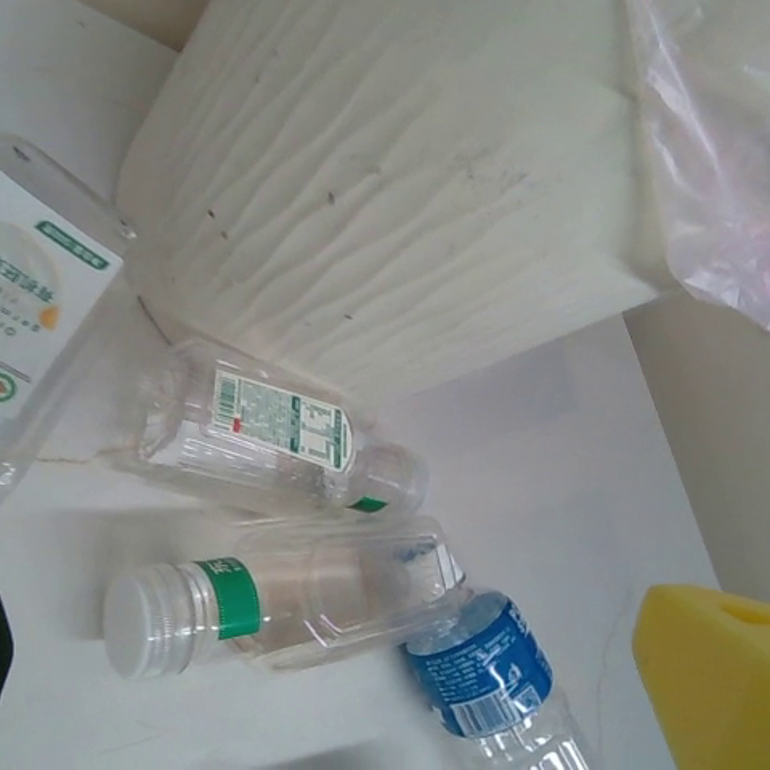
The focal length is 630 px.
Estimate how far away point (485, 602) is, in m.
0.32
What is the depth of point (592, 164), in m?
0.18
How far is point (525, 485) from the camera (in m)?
0.48
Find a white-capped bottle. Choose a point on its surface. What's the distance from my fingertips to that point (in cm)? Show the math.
Where the fingertips would meet: at (319, 618), depth ≈ 9.4 cm
White-capped bottle: at (305, 597), depth ≈ 31.7 cm
Ahead = object depth - fingertip depth = 31.7 - 9.4 = 22.3 cm
Right of the fingertips ≈ -0.3 cm
Down from the fingertips ≈ 7.3 cm
Distance = √(ahead² + right² + down²) = √(22.3² + (-0.3)² + 7.3²) = 23.5 cm
